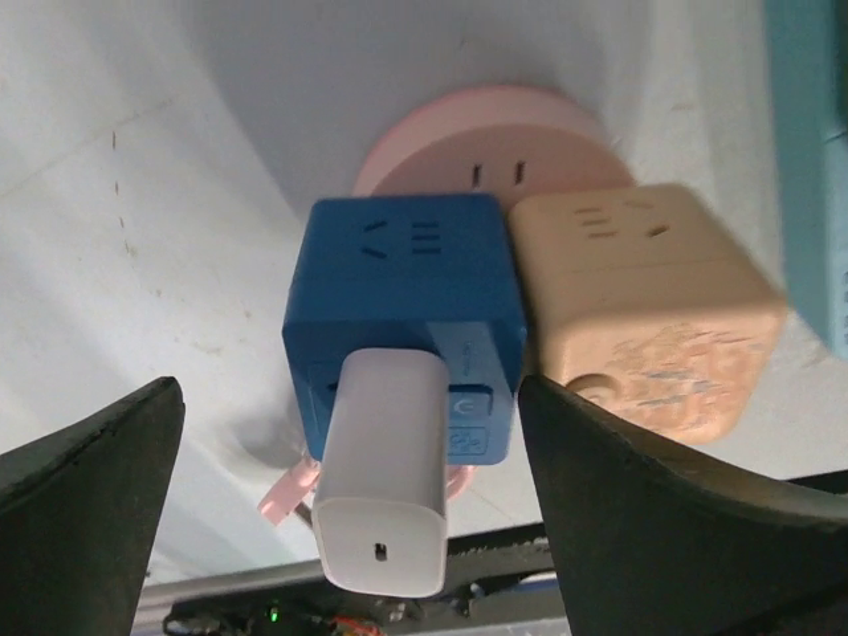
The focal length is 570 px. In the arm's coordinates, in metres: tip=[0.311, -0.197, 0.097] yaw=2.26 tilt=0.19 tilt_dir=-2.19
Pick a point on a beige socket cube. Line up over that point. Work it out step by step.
Beige socket cube: pixel (659, 308)
Going straight down, the gripper lands at: (350, 387)
Error right in the picture ≈ 0.070 m
Error up in the picture ≈ 0.029 m
Picture right, in the arm's axes = (cos(yaw), sin(yaw)) = (cos(2.26), sin(2.26)) = (-0.636, 0.772)
Picture up, in the arm's axes = (-sin(yaw), cos(yaw)) = (-0.772, -0.636)
Move = error right × picture right + error up × picture up = 0.070 × (-0.636, 0.772) + 0.029 × (-0.772, -0.636) = (-0.067, 0.036) m
New position = tip + move = (0.311, -0.197) + (-0.067, 0.036) = (0.244, -0.161) m
Length of the move = √((-0.067)² + 0.036²) = 0.076 m
Lined up before moving (within 0.02 m)? 0.076 ≥ 0.02, so no
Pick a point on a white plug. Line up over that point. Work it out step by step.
White plug: pixel (382, 486)
Going straight down, the gripper lands at: (350, 387)
Error right in the picture ≈ 0.009 m
Error up in the picture ≈ 0.014 m (measured in the arm's xy plane; from this camera angle, the point appears below the landing spot)
Picture right, in the arm's axes = (cos(yaw), sin(yaw)) = (cos(2.26), sin(2.26)) = (-0.636, 0.772)
Picture up, in the arm's axes = (-sin(yaw), cos(yaw)) = (-0.772, -0.636)
Move = error right × picture right + error up × picture up = 0.009 × (-0.636, 0.772) + 0.014 × (-0.772, -0.636) = (-0.017, -0.002) m
New position = tip + move = (0.311, -0.197) + (-0.017, -0.002) = (0.294, -0.199) m
Length of the move = √((-0.017)² + (-0.002)²) = 0.017 m
Lined up before moving (within 0.02 m)? 0.017 < 0.02, so yes
